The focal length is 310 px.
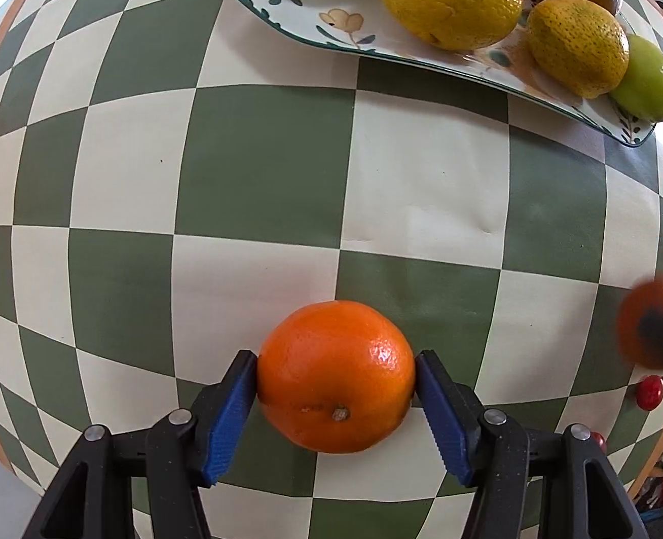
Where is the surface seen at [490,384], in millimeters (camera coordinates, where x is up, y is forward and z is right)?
(-62, 144, 86)

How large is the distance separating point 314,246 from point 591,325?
175 millimetres

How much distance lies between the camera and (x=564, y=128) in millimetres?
127

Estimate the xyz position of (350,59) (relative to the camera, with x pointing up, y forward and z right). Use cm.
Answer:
(10.1, 12.5, 0.9)

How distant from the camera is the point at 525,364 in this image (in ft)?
0.47

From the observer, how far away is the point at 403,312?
0.457 feet

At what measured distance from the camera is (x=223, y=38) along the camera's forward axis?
0.12m

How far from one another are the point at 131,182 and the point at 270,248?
0.08 meters

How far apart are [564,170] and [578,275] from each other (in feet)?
0.20

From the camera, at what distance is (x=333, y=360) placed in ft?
0.28

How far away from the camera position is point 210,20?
12.1cm

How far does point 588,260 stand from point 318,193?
0.519 ft

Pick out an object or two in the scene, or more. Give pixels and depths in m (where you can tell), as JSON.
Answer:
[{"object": "plate", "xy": [276, 5]}, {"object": "green-and-cream checkered table", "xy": [256, 182], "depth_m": 0.132}]

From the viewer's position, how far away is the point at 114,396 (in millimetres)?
147

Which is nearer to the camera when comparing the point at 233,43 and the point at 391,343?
the point at 391,343

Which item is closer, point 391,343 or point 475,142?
point 391,343

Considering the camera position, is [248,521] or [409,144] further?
[248,521]

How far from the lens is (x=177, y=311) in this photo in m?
0.14
